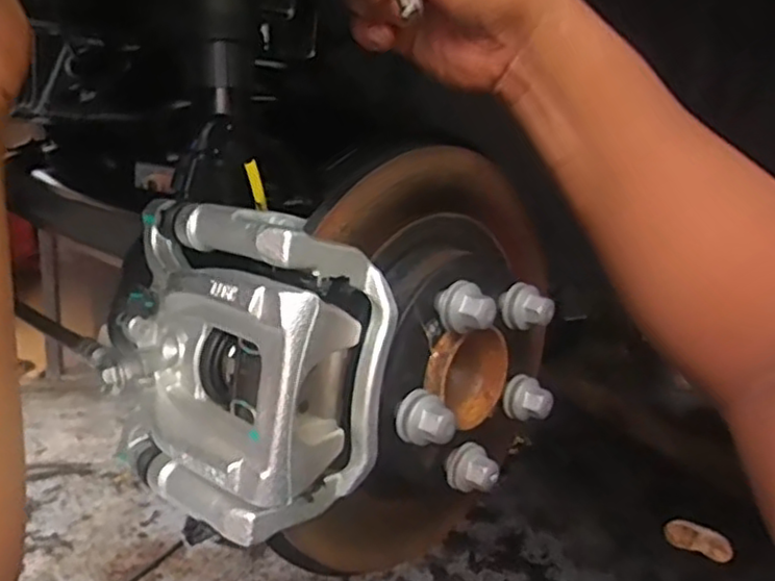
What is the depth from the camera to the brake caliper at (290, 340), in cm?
35.3
